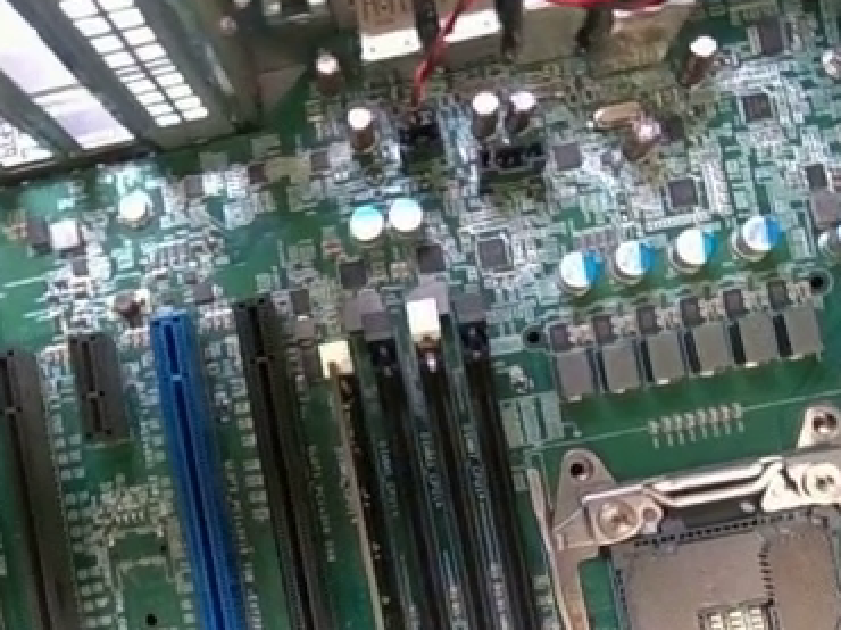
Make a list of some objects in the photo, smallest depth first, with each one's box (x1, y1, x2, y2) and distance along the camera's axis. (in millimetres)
- cylindrical capacitor: [734, 216, 784, 264]; 199 mm
- cylindrical capacitor: [675, 34, 718, 89]; 199 mm
- cylindrical capacitor: [668, 227, 714, 275]; 200 mm
- cylindrical capacitor: [609, 239, 652, 284]; 201 mm
- cylindrical capacitor: [471, 89, 502, 141]; 201 mm
- cylindrical capacitor: [557, 250, 605, 298]; 201 mm
- black RAM slot: [68, 332, 130, 444]; 209 mm

